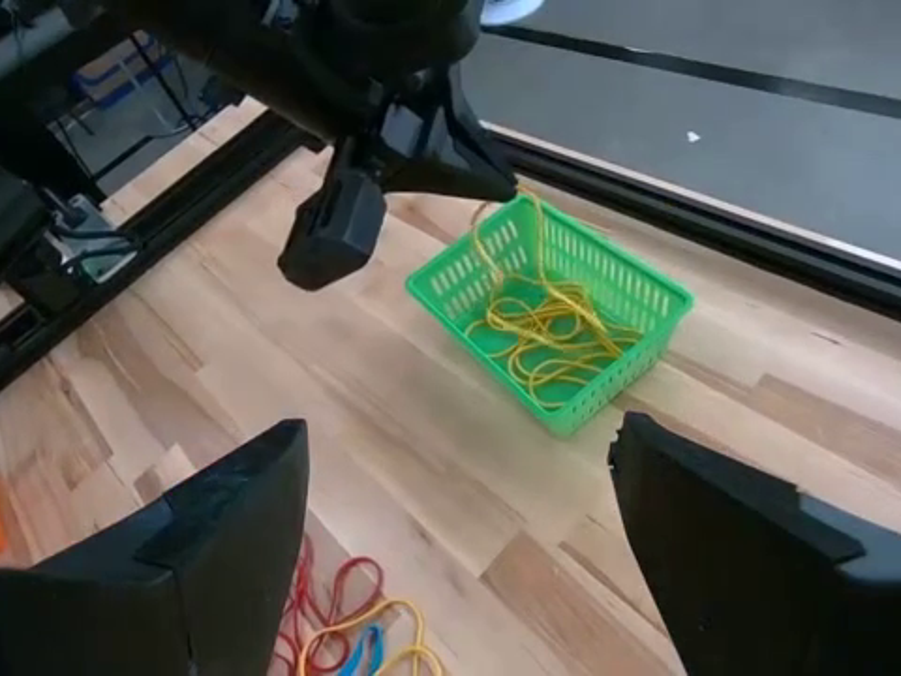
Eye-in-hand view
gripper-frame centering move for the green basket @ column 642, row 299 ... 5 inches right; 2 inches down
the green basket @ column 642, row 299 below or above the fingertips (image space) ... above
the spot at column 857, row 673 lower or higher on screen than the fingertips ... lower
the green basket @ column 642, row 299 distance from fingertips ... 12 inches
